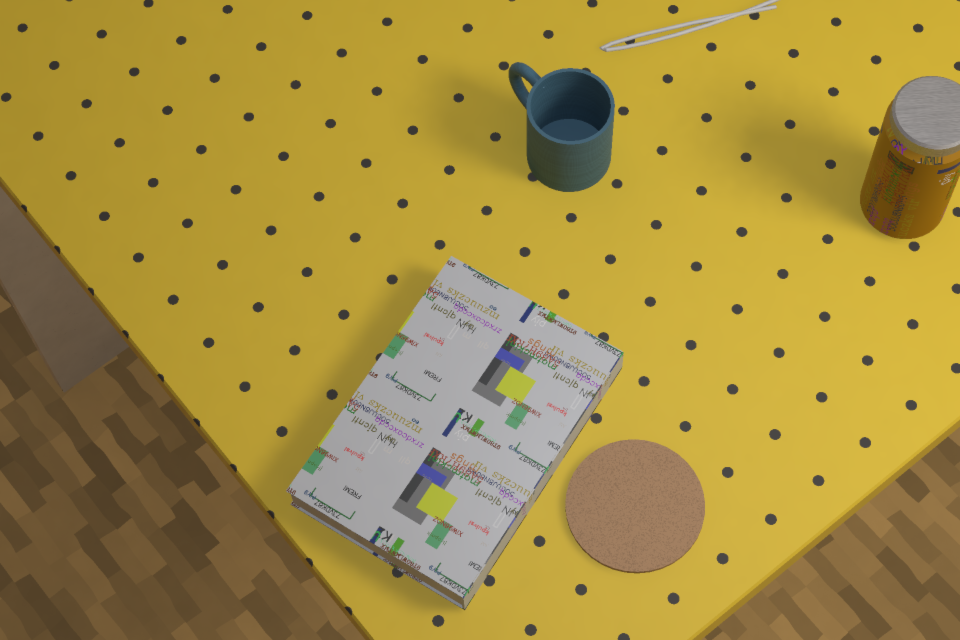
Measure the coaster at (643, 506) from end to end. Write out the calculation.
Actual span ≈ 10.1 cm
Opposite edges: (565, 506), (704, 506)
Span in pixels = 704 - 565 = 139 px
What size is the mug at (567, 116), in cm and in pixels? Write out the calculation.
Actual span ≈ 9.7 cm
Opposite edges: (557, 70), (583, 189)
Span in pixels = √((583 - 557)² + (189 - 70)²) = 122 px
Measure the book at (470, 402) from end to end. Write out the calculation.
Actual span ≈ 22.4 cm
Opposite edges: (373, 554), (535, 303)
Span in pixels = √((535 - 373)² + (554 - 303)²) = 299 px
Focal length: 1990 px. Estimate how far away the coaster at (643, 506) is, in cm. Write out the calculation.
Depth = focal length × actual span / span in pixels = 1990 × 10.1 / 139 = 144.6 cm
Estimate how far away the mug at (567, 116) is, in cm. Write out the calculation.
Depth = focal length × actual span / span in pixels = 1990 × 9.7 / 122 = 158.2 cm
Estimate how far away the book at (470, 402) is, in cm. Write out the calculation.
Depth = focal length × actual span / span in pixels = 1990 × 22.4 / 299 = 149.1 cm
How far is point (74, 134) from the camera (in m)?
1.60
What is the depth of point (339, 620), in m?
2.26
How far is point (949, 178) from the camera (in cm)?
145.6
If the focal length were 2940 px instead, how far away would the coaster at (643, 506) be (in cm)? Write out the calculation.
Depth = focal length × actual span / span in pixels = 2940 × 10.1 / 139 = 213.6 cm
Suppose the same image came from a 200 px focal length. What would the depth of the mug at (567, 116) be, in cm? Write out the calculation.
Depth = focal length × actual span / span in pixels = 200 × 9.7 / 122 = 15.9 cm
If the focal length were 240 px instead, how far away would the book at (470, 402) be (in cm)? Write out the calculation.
Depth = focal length × actual span / span in pixels = 240 × 22.4 / 299 = 18.0 cm
